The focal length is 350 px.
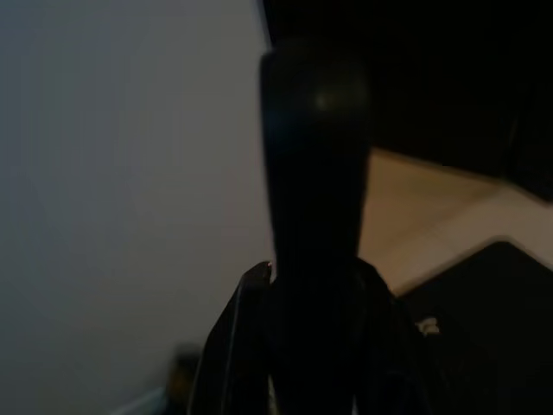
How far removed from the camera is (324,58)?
6.1 centimetres

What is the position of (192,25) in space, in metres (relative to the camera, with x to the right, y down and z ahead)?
(-0.094, -0.197, 0.383)

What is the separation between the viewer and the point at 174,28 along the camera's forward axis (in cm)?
37.8

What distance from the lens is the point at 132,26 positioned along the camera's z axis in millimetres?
362

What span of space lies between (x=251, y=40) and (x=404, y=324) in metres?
0.415

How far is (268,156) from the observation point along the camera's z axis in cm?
6.3

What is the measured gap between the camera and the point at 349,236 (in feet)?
0.211

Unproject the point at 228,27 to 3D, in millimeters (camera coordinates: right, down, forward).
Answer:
(-55, -202, 398)

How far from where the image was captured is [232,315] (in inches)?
2.84

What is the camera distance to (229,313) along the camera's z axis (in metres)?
0.073

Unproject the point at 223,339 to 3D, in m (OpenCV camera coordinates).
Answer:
(-0.010, 0.026, 0.066)

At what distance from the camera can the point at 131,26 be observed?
0.362 meters

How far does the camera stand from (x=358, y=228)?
6.5 centimetres
